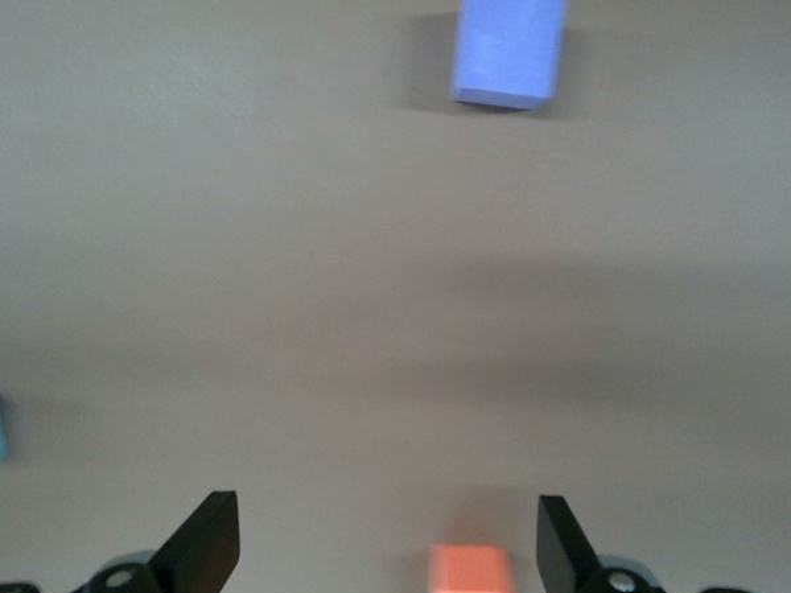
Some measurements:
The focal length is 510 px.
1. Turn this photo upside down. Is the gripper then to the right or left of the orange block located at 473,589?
right
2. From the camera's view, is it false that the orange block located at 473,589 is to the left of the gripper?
yes
